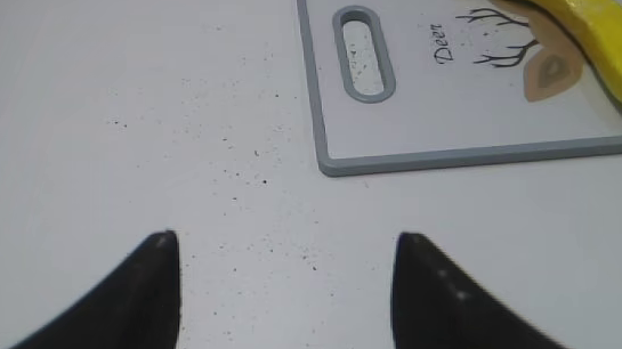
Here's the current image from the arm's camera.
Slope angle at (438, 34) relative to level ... 0 degrees
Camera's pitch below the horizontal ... 57 degrees
